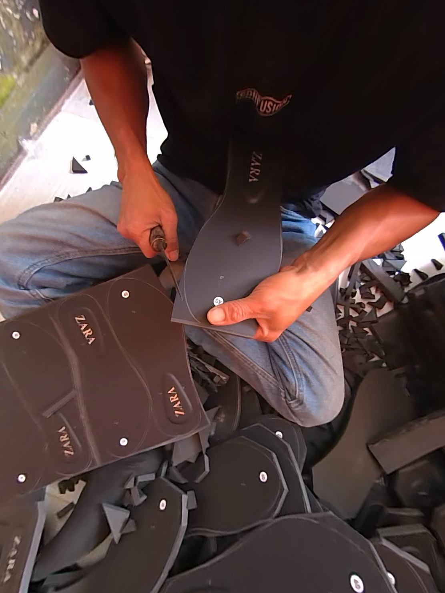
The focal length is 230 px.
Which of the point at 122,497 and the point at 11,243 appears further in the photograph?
the point at 122,497

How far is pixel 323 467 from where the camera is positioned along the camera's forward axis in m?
0.357

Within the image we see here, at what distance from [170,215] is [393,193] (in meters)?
0.276

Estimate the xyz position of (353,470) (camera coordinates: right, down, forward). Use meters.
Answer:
(0.205, 0.272, 0.360)

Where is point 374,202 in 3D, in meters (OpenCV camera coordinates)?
(0.186, -0.115, 0.281)

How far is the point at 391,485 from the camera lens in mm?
363

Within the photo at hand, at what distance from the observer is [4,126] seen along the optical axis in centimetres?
55.7

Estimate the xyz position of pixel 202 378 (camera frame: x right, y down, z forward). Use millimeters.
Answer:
(-37, 152, 424)

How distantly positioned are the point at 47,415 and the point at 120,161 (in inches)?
15.29

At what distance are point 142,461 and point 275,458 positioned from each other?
21.2 centimetres

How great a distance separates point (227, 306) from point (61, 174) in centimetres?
61.5

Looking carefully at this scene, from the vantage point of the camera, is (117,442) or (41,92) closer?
(117,442)

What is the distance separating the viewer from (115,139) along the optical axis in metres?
0.302

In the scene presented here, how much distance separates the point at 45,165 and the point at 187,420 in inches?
27.13

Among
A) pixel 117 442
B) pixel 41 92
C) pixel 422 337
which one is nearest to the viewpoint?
pixel 117 442

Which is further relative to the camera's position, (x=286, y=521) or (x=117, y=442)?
(x=117, y=442)

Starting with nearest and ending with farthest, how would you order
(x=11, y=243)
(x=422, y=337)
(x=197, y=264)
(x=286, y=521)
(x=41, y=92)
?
1. (x=197, y=264)
2. (x=286, y=521)
3. (x=11, y=243)
4. (x=422, y=337)
5. (x=41, y=92)

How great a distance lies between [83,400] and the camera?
0.353 m

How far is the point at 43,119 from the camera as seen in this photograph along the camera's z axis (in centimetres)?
61.2

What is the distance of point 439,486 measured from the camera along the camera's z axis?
1.162ft

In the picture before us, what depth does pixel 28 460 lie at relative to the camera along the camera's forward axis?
1.192 ft

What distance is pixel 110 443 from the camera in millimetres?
353

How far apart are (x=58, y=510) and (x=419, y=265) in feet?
2.972
